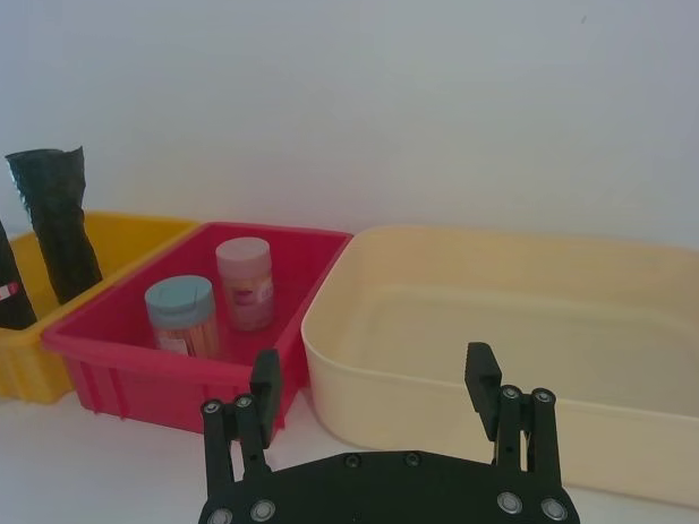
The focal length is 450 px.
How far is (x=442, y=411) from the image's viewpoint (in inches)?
10.10

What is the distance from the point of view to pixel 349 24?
1.474 ft

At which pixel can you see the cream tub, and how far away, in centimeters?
[331, 362], 26.4 centimeters

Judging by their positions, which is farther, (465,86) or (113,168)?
(113,168)

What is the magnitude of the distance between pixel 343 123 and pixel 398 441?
349 mm

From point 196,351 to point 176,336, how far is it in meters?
0.02

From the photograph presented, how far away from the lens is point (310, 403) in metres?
0.34

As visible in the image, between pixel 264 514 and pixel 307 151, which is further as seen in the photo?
pixel 307 151

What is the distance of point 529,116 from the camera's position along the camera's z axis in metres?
0.44

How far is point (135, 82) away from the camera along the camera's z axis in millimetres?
531

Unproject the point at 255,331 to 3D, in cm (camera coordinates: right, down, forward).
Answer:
(-9.1, 6.7, 43.2)

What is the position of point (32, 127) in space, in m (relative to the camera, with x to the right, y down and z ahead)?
(-0.428, -0.182, 0.598)

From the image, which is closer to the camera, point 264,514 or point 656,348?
point 264,514

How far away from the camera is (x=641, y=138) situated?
1.379 feet

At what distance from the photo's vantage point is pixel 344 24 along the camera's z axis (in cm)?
45.1

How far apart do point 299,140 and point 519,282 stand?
0.29 meters

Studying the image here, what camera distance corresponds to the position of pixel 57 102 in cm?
56.7

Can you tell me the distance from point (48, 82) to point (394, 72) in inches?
17.16
